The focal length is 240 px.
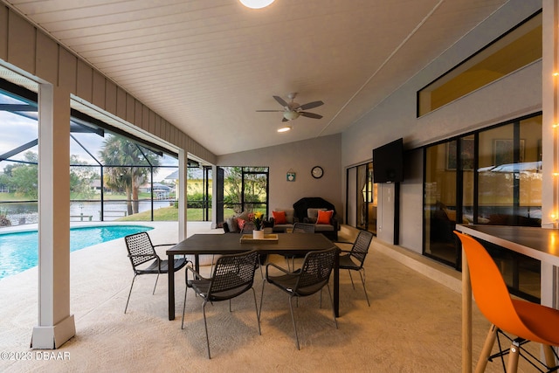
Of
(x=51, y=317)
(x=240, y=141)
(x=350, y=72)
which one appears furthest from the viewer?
(x=240, y=141)

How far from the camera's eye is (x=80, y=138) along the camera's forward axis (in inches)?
343

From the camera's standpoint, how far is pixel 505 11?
264cm

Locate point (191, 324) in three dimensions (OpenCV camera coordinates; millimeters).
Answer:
(-880, 1384, 2367)

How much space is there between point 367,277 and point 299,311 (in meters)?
1.52

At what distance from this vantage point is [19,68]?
5.57 feet

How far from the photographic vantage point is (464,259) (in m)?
1.27

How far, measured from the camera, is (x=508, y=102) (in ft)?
8.52

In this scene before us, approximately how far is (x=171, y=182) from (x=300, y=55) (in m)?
9.26

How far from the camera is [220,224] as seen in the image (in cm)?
840

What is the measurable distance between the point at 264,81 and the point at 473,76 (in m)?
2.81

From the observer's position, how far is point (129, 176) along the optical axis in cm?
994

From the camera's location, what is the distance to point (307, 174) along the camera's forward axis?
329 inches

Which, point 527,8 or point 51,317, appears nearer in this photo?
point 51,317

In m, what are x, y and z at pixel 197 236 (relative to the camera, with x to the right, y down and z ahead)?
(-1.09, 0.66, 3.15)

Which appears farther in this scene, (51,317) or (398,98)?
(398,98)

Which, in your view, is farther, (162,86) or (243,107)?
(243,107)

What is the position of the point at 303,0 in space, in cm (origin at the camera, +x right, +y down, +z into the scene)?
(19, -146, 186)

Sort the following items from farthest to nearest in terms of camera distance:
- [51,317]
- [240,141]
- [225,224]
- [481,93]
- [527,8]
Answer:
[240,141]
[225,224]
[481,93]
[527,8]
[51,317]

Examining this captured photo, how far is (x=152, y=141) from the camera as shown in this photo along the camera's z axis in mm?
5047

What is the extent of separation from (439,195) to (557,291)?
2.41 m

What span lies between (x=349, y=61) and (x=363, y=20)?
84 cm

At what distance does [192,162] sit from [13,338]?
661 cm
